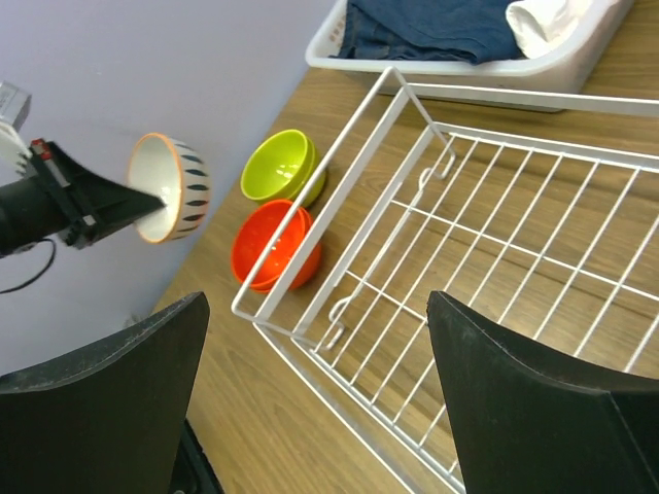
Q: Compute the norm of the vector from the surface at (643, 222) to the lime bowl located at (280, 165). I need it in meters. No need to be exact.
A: Best guess: 0.42 meters.
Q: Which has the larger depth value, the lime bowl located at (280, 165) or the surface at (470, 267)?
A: The lime bowl located at (280, 165), by depth.
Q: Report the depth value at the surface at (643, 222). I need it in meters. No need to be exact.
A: Looks like 0.30 meters.
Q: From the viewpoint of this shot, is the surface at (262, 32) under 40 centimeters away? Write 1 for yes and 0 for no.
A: 0
